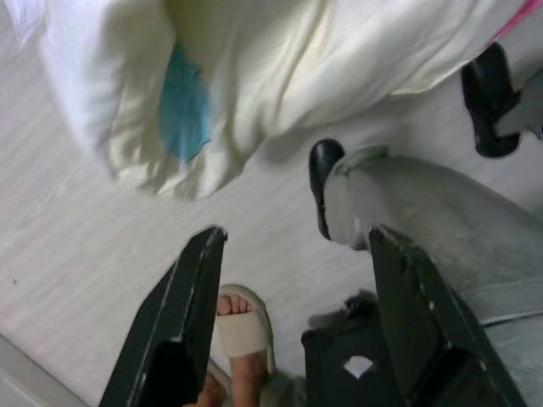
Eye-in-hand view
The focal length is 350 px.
Which object has the greater depth, the spot at <316, 20> or the spot at <100, 222>?
A) the spot at <100, 222> B) the spot at <316, 20>
A)
What's the distance to the sandal at <242, 326> from the camera position?
A) 54.4 inches B) 6.3 inches C) 26.6 inches D) 13.0 inches
C)
Could you estimate how far the spot at <411, 292> is from the camera?
A) 1.6 inches B) 0.8 inches C) 3.2 inches D) 0.4 inches
C)
How far is the spot at <271, 170> from me, looking through this camera?
A) 25.1 inches B) 7.8 inches C) 4.3 inches D) 14.0 inches
A)
